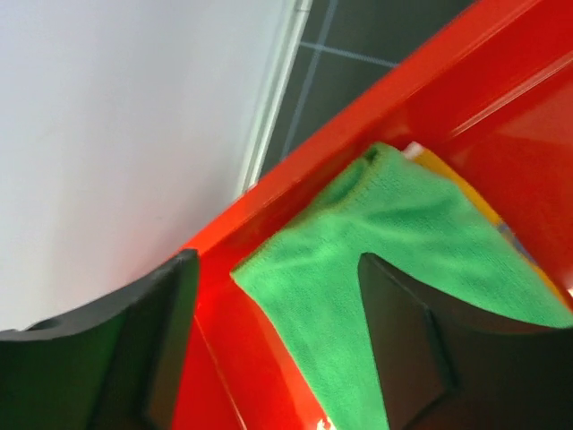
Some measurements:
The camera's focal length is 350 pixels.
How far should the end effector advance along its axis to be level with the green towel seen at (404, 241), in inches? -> 0.8
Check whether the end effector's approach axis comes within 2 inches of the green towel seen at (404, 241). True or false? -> False
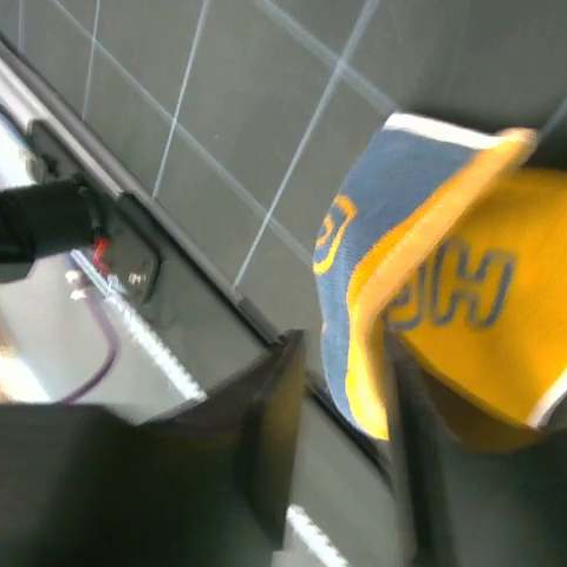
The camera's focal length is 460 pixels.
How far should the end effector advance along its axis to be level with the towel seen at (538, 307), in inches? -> 1.7
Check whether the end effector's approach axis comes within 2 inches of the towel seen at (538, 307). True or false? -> False
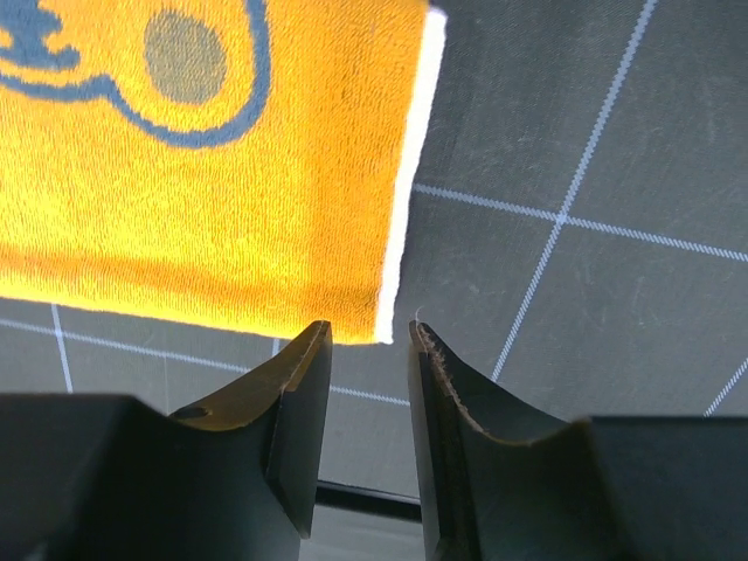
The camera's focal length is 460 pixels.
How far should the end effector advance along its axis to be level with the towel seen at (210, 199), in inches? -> 1.9
